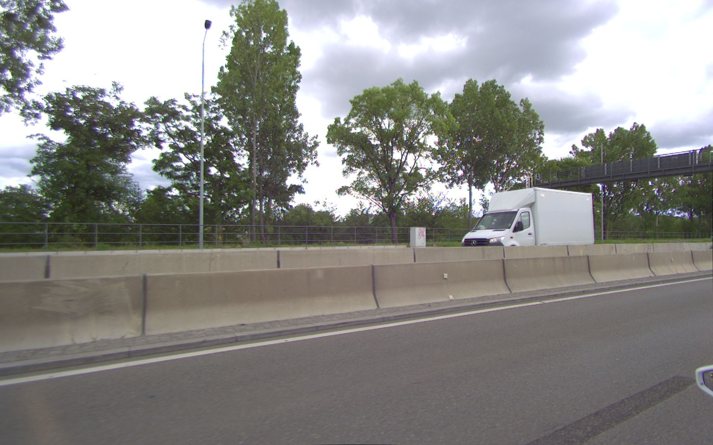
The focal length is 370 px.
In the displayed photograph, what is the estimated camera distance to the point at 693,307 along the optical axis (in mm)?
7013

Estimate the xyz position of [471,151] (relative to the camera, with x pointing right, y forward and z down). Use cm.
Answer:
(1186, 3851, -749)

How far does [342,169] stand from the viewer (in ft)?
124

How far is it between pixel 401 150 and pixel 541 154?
20830 millimetres

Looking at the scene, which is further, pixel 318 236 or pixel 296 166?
pixel 318 236

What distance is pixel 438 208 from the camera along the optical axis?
39993 mm

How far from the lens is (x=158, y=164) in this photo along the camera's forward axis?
2580cm

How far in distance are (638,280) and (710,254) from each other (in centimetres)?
797

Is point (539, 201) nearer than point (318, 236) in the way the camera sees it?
Yes

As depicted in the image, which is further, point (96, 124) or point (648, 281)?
point (96, 124)

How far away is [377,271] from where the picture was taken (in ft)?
21.6

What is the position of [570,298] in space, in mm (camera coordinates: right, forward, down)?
(4414, 7653, 1476)

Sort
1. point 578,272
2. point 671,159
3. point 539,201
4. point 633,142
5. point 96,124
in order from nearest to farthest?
point 578,272 → point 539,201 → point 96,124 → point 671,159 → point 633,142

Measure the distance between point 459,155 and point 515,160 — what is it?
6170 mm

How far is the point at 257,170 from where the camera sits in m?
26.9

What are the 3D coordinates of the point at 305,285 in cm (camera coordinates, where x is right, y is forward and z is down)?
(-86, 587, 93)

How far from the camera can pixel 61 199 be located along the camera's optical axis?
80.2 ft

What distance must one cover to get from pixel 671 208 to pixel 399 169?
73.4 m

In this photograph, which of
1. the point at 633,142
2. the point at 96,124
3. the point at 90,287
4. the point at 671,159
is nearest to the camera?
the point at 90,287

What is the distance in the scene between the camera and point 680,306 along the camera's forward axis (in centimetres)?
708

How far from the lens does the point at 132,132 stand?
2232cm

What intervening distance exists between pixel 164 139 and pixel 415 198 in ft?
83.4

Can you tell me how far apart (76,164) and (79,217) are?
10.0ft
